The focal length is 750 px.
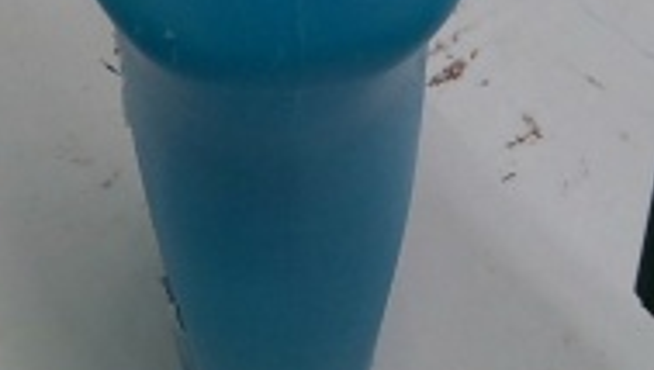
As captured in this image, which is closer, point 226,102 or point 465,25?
point 226,102

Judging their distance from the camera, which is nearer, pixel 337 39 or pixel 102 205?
pixel 337 39

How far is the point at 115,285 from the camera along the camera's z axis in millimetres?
214

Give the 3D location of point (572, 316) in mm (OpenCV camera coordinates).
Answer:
(65, 35, 217)

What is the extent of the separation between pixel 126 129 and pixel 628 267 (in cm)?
15.7

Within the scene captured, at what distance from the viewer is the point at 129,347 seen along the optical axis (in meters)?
0.205

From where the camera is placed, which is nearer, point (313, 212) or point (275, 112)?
point (275, 112)

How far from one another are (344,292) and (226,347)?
2.7cm

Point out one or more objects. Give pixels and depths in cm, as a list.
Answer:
- bottle (271, 98): 7.8 cm

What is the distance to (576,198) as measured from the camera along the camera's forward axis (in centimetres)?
23.8

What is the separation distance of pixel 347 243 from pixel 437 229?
120 mm

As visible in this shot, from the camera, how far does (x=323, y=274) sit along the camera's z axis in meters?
0.118

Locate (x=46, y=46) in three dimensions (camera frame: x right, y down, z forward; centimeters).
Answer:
(-10.3, -5.1, 26.4)

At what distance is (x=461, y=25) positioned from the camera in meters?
0.278

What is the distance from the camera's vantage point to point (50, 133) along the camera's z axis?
9.56 inches

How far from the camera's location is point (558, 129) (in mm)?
253

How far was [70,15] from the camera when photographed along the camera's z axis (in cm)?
27.4
